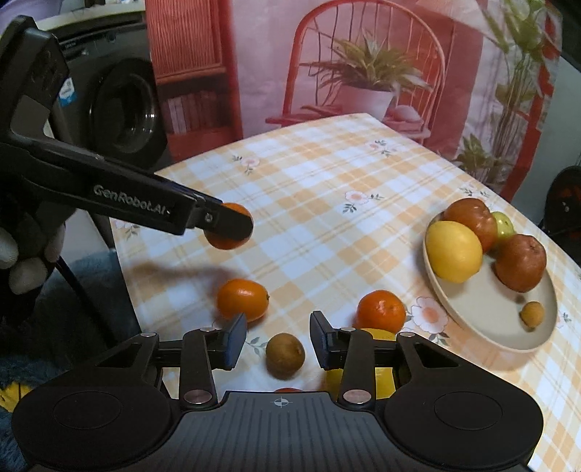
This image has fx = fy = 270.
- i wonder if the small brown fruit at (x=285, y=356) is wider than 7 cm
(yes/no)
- no
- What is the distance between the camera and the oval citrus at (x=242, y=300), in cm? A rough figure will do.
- I'd estimate 20 cm.
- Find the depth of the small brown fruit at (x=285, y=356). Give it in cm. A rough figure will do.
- Roughly 17 cm from the viewpoint.
